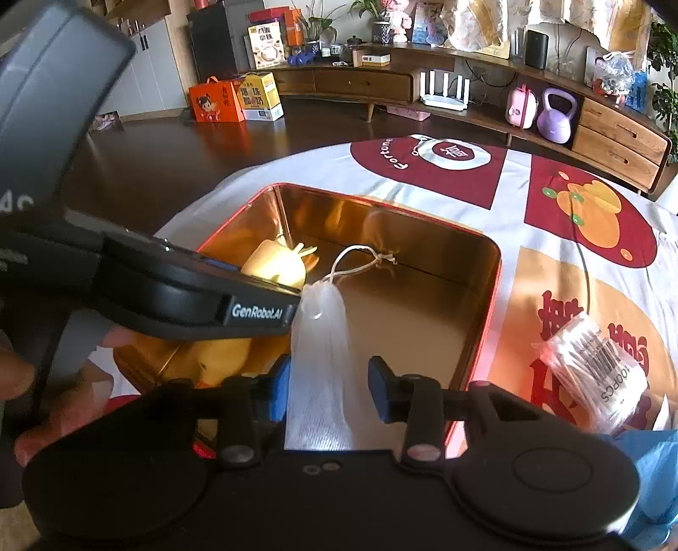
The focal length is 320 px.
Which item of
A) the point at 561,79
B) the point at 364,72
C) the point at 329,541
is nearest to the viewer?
the point at 329,541

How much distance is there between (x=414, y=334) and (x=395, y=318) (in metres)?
0.02

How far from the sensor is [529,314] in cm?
21.5

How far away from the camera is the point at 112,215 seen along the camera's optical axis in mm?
1397

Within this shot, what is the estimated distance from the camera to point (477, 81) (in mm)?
1343

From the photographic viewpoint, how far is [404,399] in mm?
92

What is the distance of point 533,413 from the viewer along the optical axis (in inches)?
2.59

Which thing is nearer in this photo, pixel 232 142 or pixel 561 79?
pixel 561 79

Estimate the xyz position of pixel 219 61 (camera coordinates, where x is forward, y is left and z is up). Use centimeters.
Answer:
(168.6, 79.7, 160.5)

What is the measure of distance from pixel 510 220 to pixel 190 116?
2642 mm

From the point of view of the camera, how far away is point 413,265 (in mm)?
239

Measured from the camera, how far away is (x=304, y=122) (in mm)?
1724

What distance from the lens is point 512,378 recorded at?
18.5cm

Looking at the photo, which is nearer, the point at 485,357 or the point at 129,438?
the point at 129,438

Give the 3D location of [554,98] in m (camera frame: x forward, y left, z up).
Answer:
(1.002, -1.046, 0.897)

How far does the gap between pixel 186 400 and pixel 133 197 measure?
1859mm

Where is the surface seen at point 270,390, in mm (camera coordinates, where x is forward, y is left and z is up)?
(94, 20, -32)

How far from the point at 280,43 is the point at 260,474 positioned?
7.295ft

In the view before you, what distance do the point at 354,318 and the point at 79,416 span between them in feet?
0.60

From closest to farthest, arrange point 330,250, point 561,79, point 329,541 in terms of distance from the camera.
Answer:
point 329,541 → point 330,250 → point 561,79

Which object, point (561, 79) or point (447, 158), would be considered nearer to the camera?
point (447, 158)

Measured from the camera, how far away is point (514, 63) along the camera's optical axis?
1.08 metres

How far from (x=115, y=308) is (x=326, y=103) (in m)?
2.18
